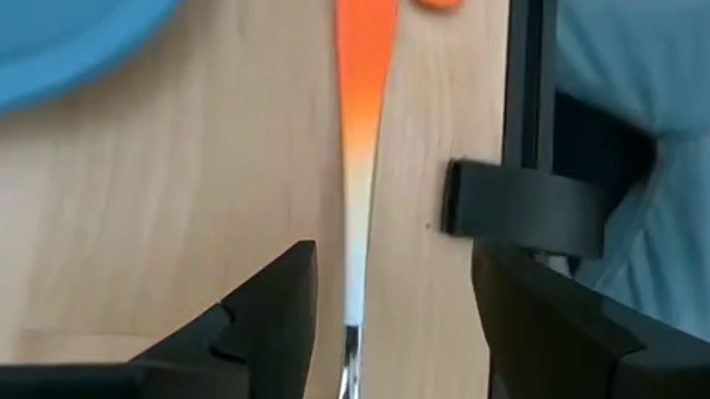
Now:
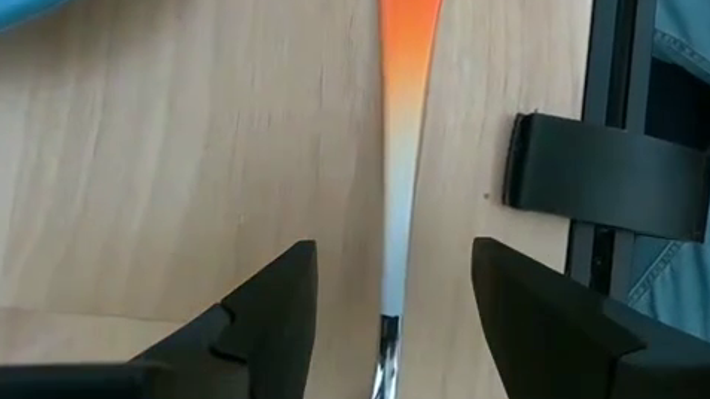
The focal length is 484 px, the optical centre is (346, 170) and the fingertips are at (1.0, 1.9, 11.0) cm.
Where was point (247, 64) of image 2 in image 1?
[232, 123]
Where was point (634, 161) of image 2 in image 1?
[547, 195]
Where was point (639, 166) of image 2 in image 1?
[550, 199]
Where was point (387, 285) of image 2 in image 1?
[349, 299]
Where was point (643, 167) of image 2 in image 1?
[554, 200]
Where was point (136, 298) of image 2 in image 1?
[142, 317]
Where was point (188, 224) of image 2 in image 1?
[185, 253]
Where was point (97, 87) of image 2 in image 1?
[108, 143]
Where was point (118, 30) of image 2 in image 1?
[127, 98]
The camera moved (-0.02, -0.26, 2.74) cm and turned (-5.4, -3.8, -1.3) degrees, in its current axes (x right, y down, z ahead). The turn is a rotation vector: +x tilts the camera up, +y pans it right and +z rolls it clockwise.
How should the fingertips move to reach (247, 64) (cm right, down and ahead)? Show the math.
Same point in image 1: (232, 123)
Lens distortion: small
Without the rotation = (232, 123) rotated by (5.4, 3.8, 1.3) degrees = (266, 75)
Shift in x = 266 - 247 = 19 px
Pixels from centre = 266 - 346 = -80 px
Depth = (focal length * move right - pixels from centre * move ahead) / shift = (484 * (-0.02) - (-80) * 2.74) / 19 = (-9.68 - (-219.2)) / 19 = 209.52 / 19 = 11.0 cm
Right of the camera = (x - centre x) * depth / focal length = (247 - 346) * 11.0 / 484 = -2.2 cm
Down from the camera = (y - centre y) * depth / focal length = (64 - 170) * 11.0 / 484 = -2.4 cm
From the fingertips = (right, down, depth) - fingertips = (-2.2, -2.4, 11.0) - (1.0, 1.9, 11.0) = (-3.2, -4.3, 0.0) cm
Between the fingers? no
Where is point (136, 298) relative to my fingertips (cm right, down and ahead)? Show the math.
Same point in image 1: (142, 317)
Lens distortion: small
Without the rotation = (142, 317) rotated by (5.4, 3.8, 1.3) degrees = (180, 261)
Shift in x = 180 - 136 = 44 px
Pixels from centre = 180 - 346 = -166 px
Depth = (focal length * move right - pixels from centre * move ahead) / shift = (484 * (-0.02) - (-166) * 2.74) / 44 = (-9.68 - (-454.84)) / 44 = 445.16 / 44 = 10.1 cm
Right of the camera = (x - centre x) * depth / focal length = (136 - 346) * 10.1 / 484 = -4.4 cm
Down from the camera = (y - centre y) * depth / focal length = (298 - 170) * 10.1 / 484 = 2.7 cm
From the fingertips = (right, down, depth) - fingertips = (-4.4, 2.7, 10.1) - (1.0, 1.9, 11.0) = (-5.4, 0.8, -0.9) cm
Between the fingers? no
